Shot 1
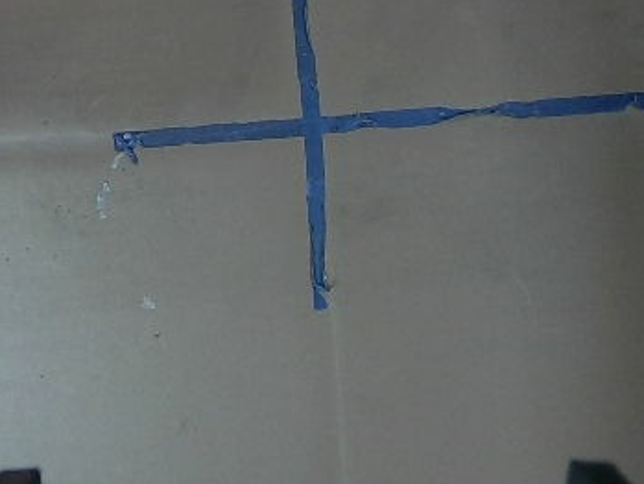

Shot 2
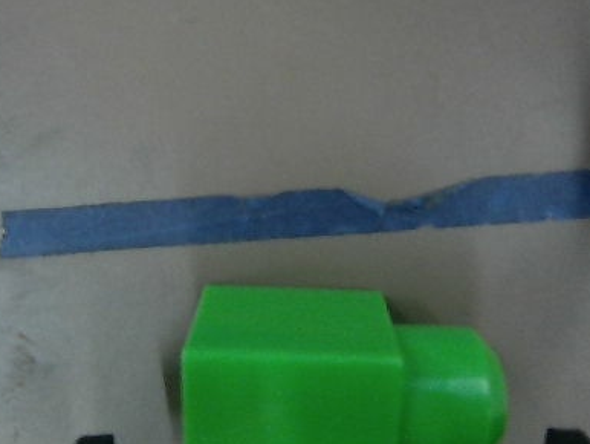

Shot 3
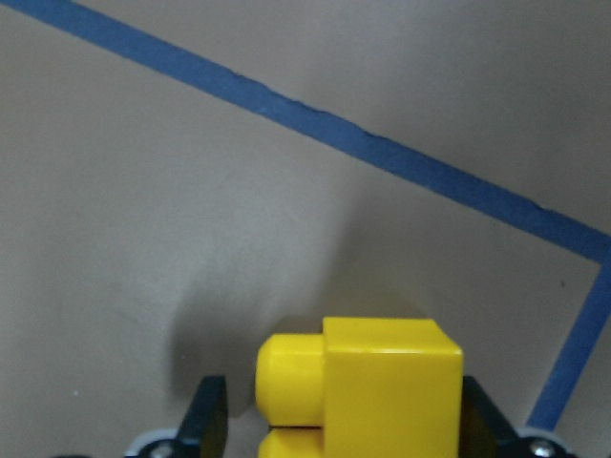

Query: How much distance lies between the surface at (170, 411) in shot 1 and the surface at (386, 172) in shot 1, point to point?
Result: ~17.8 cm
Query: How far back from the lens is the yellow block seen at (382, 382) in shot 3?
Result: ~12.0 cm
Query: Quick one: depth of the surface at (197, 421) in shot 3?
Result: ~12.0 cm
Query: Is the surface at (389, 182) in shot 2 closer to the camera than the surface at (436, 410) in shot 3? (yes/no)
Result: No
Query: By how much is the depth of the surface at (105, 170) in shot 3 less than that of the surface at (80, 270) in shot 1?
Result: 31.9 cm
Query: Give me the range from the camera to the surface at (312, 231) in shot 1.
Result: ~47.7 cm
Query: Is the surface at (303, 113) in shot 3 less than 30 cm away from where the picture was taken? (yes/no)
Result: Yes
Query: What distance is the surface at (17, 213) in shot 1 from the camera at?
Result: ~46.0 cm
